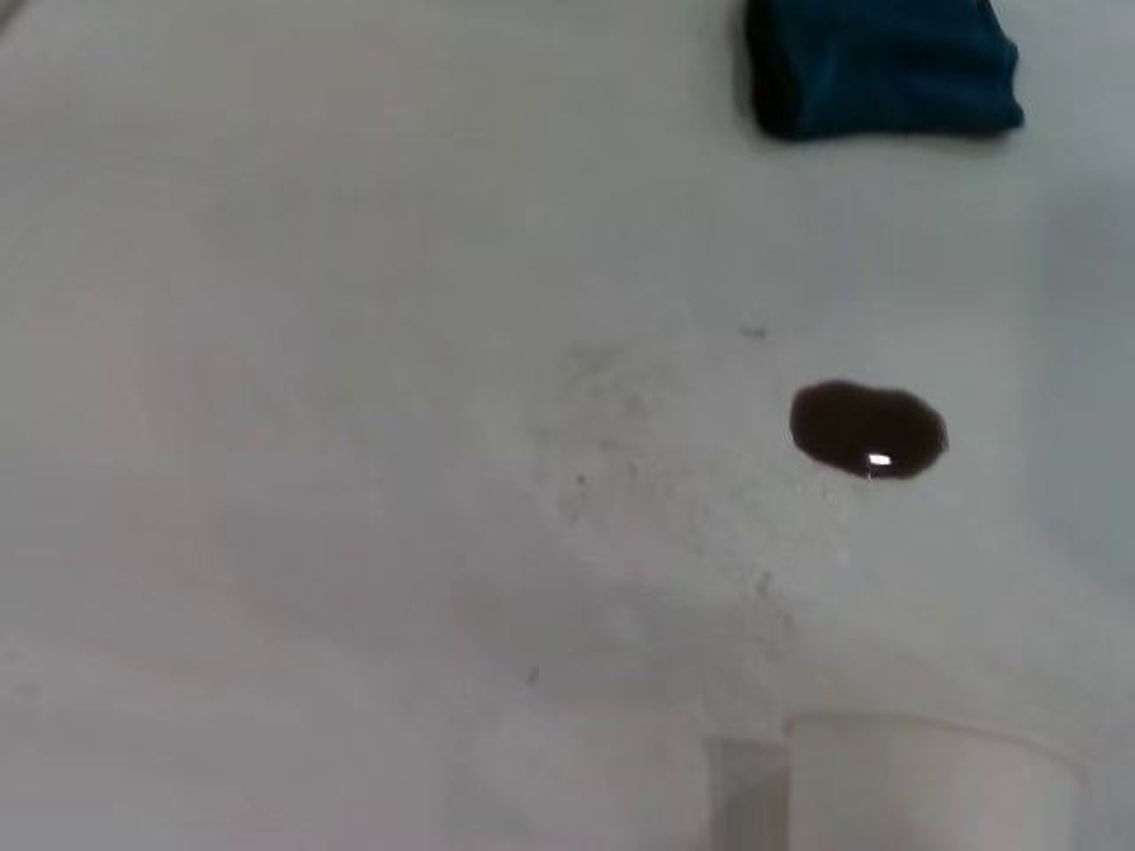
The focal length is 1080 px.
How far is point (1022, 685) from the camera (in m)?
0.329
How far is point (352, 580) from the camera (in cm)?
33.0
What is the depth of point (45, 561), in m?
0.336
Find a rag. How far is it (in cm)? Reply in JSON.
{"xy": [882, 68], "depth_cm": 43.6}
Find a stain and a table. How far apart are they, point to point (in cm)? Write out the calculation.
Stain: at (868, 431), depth ≈ 36.8 cm
Table: at (357, 355), depth ≈ 37.1 cm
Difference across the image ≈ 17.6 cm
Depth difference = 37.1 - 36.8 = 0.3 cm
Distance = √(difference across the image² + depth difference²) = √(17.6² + 0.3²) = 17.6 cm
